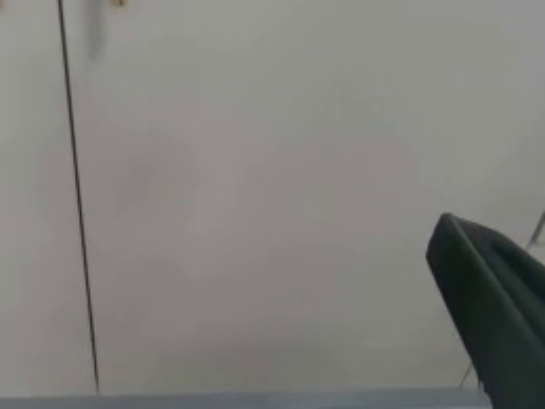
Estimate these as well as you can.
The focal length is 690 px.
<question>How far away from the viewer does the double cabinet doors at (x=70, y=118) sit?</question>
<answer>Somewhere near 49.4 centimeters.</answer>
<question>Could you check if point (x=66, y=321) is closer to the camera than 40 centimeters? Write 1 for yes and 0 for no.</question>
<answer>0</answer>
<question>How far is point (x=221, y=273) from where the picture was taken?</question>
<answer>The depth is 61.9 centimeters.</answer>
